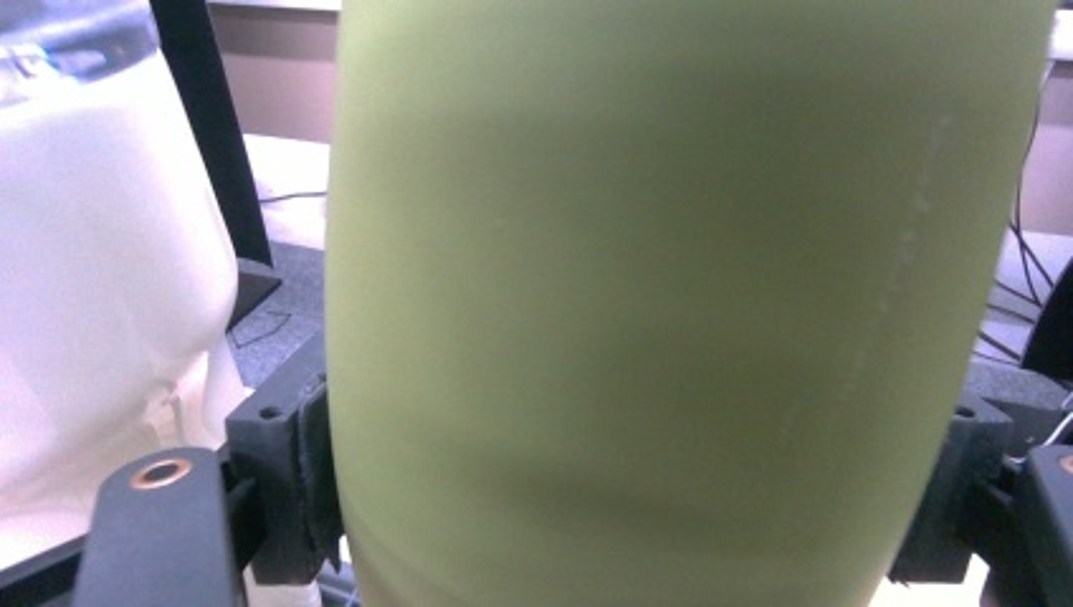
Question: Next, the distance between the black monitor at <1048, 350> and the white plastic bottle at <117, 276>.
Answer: ~145.8 cm

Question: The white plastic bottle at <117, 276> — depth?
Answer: ~8.5 cm

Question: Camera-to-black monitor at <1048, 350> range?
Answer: ~107.0 cm

